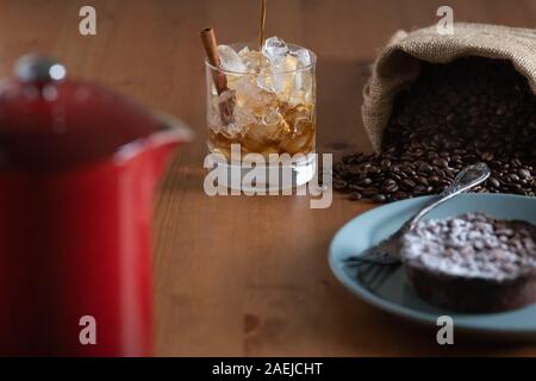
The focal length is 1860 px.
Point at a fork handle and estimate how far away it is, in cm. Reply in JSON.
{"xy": [454, 189], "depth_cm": 134.7}
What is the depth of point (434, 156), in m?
1.426
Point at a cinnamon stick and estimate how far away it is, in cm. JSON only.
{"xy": [218, 74], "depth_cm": 138.8}
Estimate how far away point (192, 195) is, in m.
1.395
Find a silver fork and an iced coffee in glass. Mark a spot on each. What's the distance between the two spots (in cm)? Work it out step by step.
Silver fork: pixel (393, 239), depth ≈ 126.3 cm
Iced coffee in glass: pixel (263, 105), depth ≈ 138.7 cm
Offset across the image ≈ 13.1 cm
Depth offset = 138.7 - 126.3 = 12.4 cm
Distance = √(offset across the image² + depth offset²) = √(13.1² + 12.4²) = 18.0 cm
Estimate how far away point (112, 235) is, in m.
1.059
